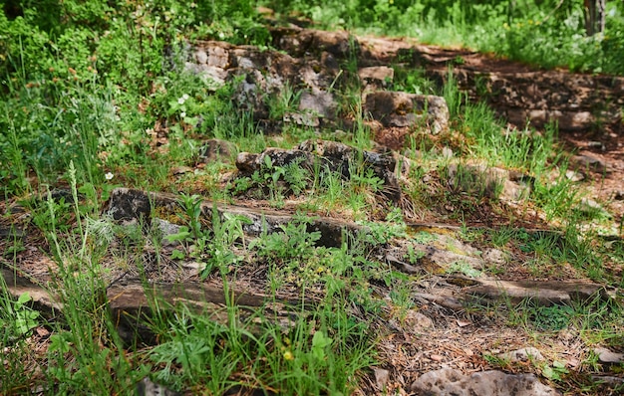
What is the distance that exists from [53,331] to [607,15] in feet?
33.8

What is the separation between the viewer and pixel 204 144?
4.34m

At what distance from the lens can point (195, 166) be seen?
13.6ft

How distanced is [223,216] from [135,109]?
7.43ft

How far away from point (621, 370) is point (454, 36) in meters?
7.50

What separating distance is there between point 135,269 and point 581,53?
722cm

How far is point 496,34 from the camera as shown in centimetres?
846

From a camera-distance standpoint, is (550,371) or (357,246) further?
(357,246)

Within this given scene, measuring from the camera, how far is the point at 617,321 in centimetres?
252

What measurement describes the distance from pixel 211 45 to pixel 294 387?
4766mm

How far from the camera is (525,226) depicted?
3.81m

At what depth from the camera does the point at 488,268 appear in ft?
10.3

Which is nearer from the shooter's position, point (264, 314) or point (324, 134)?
point (264, 314)

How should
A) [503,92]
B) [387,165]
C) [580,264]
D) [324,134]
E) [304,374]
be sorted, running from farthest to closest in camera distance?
[503,92]
[324,134]
[387,165]
[580,264]
[304,374]

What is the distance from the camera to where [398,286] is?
2.71m

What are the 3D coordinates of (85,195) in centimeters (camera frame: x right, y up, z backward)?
(-167, 2, -346)

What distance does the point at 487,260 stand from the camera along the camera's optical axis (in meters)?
3.25

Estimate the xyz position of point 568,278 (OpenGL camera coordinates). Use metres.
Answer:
(1.70, -0.53, -3.11)

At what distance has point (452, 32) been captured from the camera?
865 centimetres

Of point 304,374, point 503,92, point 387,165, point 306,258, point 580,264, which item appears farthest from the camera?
point 503,92

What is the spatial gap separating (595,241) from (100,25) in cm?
530

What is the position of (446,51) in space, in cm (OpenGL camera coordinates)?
(230, 253, -805)

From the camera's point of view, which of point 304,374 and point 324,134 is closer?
point 304,374
